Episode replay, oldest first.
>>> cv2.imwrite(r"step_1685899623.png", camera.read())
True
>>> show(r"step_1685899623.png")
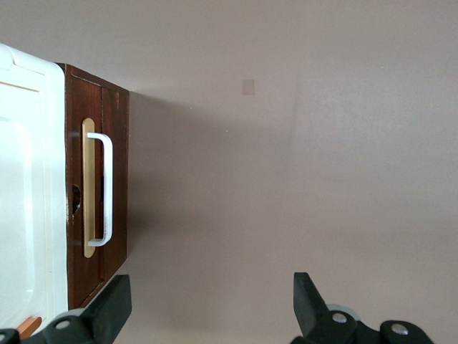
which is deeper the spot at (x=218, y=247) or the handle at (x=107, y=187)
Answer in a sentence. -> I think the spot at (x=218, y=247).
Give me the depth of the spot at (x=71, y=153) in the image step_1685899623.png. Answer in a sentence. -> The spot at (x=71, y=153) in the image step_1685899623.png sits about 0.360m away.
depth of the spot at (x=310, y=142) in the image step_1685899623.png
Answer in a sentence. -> The camera is 0.547m from the spot at (x=310, y=142) in the image step_1685899623.png.
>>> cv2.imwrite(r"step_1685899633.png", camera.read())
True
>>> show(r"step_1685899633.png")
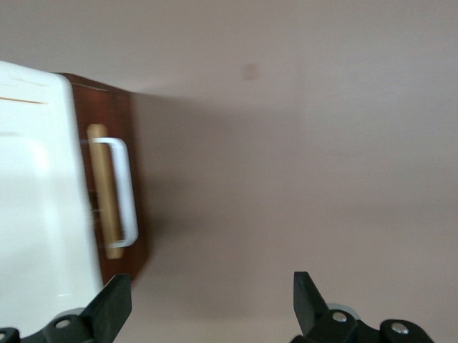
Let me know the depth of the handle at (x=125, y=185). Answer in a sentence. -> That's 0.470m.
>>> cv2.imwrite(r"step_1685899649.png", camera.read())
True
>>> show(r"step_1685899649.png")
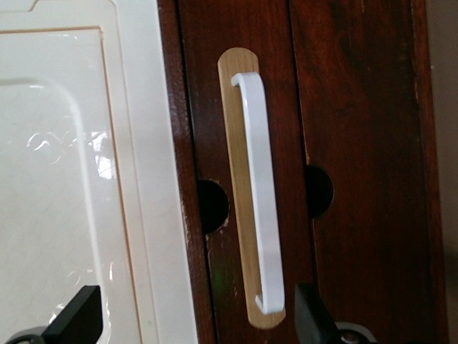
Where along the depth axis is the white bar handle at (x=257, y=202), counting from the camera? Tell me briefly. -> 0.215m or so.
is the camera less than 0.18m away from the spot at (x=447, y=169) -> No.
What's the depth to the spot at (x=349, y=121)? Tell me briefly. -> Looks like 0.254m.
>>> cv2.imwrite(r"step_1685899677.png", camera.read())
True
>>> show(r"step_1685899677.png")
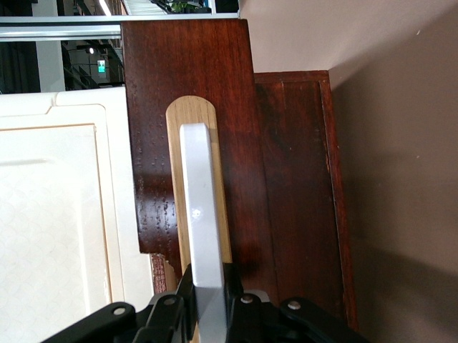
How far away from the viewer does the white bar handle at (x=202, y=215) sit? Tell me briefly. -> Roughly 0.133m.
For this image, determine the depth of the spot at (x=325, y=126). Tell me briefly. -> Depth: 0.283m.
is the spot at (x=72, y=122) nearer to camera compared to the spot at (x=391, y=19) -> No.
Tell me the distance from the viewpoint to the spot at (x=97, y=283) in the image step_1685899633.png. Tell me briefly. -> Approximately 0.375m.
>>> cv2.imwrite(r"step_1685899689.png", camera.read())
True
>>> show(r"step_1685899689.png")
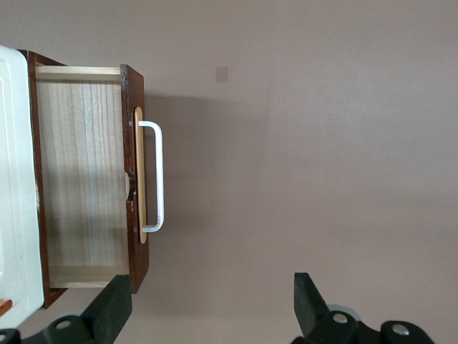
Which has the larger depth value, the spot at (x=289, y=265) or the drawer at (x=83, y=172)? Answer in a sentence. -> It's the spot at (x=289, y=265).
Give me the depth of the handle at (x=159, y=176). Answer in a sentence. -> That's 0.422m.
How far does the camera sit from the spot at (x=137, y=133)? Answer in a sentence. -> The camera is 0.396m from the spot at (x=137, y=133).
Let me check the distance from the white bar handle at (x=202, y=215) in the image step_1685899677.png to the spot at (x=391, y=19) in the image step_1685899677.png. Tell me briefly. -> Close to 0.192m.
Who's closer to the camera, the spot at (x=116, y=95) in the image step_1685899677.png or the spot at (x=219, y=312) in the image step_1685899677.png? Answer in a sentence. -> The spot at (x=219, y=312) in the image step_1685899677.png is closest.
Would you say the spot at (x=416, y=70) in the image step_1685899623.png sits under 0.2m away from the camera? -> No.
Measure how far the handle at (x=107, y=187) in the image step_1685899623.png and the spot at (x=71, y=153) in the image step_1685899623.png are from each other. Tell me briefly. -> Best guess: 0.104m.
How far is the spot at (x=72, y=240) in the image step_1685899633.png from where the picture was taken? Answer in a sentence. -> Its depth is about 0.332m.
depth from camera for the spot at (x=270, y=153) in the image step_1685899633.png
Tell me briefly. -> About 0.545m.
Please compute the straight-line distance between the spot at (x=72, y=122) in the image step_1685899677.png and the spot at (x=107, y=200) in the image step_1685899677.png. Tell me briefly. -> Estimated: 0.082m.
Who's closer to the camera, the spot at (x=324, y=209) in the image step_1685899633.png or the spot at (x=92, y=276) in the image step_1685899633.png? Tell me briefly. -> Going with the spot at (x=92, y=276) in the image step_1685899633.png.
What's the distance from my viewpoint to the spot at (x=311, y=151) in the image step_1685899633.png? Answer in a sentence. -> It's roughly 0.540m from the lens.
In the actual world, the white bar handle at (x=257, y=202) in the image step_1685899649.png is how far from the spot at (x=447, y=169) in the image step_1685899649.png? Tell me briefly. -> About 0.156m, straight-line.
